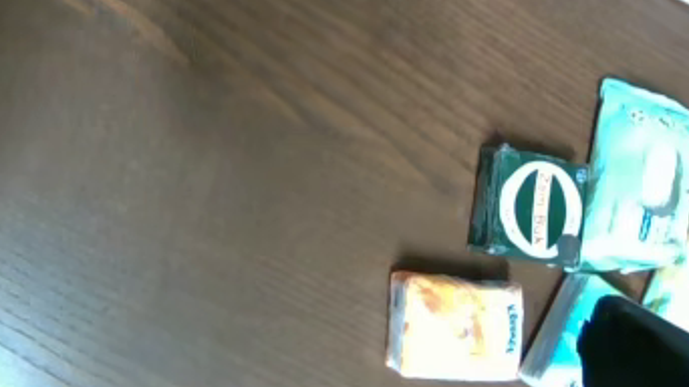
Suppose you drive the end effector forward by 60 cm. Would you still come up short of the packet at (655, 136)? nope
Side offset from my fingertips to the packet at (655, 136) in centimeters? Positive means right. 24.8
